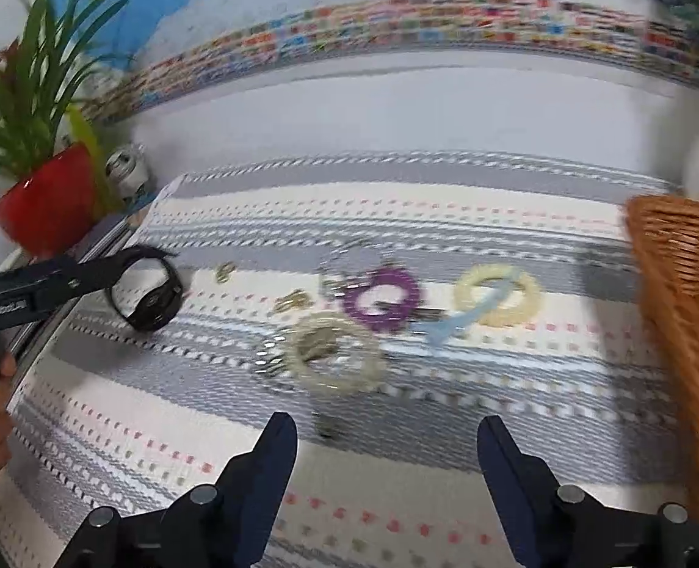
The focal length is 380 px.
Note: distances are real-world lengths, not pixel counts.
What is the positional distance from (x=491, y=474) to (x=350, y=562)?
0.089m

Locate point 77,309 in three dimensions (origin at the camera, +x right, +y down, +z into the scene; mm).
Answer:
(-304, 18, 337)

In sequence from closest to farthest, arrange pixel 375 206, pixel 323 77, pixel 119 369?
pixel 119 369, pixel 375 206, pixel 323 77

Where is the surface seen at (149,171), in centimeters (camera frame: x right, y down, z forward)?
(-33.0, -18.9, 53.6)

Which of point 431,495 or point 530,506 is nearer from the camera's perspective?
point 530,506

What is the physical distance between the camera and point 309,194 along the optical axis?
14.68 inches

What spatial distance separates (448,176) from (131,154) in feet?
1.560

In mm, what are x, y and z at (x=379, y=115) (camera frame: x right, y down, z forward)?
(28, -184, 379)

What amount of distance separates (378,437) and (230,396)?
0.313ft

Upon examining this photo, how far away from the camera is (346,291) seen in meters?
0.260

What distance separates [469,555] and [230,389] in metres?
0.164

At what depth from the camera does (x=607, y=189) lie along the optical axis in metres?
0.291

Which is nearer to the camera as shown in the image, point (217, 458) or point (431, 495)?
point (431, 495)

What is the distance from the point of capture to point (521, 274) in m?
0.238

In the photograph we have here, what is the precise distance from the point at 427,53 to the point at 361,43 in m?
0.068

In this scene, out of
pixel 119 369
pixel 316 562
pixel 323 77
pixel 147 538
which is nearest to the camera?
pixel 147 538

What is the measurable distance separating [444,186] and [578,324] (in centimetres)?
18.6

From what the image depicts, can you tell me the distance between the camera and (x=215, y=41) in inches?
14.33

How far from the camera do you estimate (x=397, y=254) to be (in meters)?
0.283

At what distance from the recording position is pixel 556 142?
325 millimetres

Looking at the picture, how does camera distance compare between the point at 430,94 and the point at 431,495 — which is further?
the point at 430,94

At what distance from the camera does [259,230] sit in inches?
13.89

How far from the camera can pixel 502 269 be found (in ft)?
0.804
